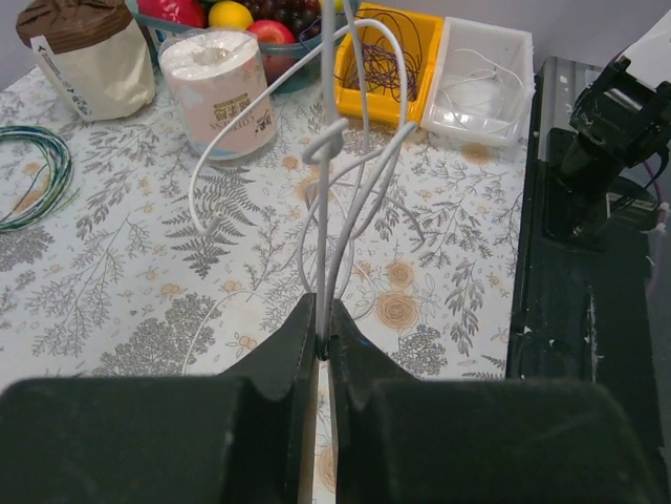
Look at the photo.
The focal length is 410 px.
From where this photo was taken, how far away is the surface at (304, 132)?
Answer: The distance between the lens and the surface at (304, 132) is 21.2 inches.
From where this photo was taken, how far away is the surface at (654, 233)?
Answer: The distance between the lens and the surface at (654, 233) is 18.6 inches.
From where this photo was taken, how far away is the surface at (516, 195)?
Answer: The distance between the lens and the surface at (516, 195) is 19.5 inches.
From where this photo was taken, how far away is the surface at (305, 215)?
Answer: The distance between the lens and the surface at (305, 215) is 18.1 inches.
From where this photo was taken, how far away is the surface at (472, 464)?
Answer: The distance between the lens and the surface at (472, 464) is 1.2 inches.
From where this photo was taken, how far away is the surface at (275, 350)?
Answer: The distance between the lens and the surface at (275, 350) is 3.7 inches.
